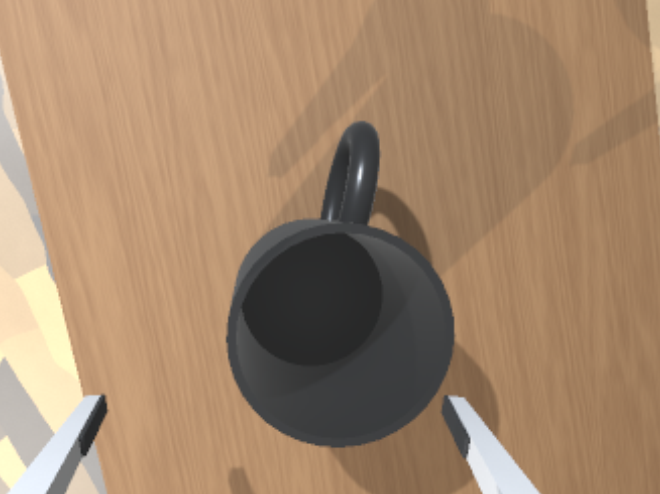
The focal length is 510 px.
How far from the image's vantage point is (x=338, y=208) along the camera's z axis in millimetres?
213

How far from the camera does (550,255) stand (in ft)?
0.834

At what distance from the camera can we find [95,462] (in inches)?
9.03

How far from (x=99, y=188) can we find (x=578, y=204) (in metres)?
0.219

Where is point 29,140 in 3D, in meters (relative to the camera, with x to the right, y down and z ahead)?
(-0.132, -0.047, 0.213)

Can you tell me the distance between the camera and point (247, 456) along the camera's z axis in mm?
238

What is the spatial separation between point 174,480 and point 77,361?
0.240 ft

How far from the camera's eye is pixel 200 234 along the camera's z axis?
0.748ft

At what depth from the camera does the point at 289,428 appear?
15.8 cm

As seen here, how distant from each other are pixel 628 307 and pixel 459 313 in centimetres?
8.2

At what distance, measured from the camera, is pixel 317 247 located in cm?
23.3

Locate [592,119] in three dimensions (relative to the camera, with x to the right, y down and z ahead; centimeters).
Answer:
(11.8, -5.7, 25.2)

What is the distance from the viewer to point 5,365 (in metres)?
0.220
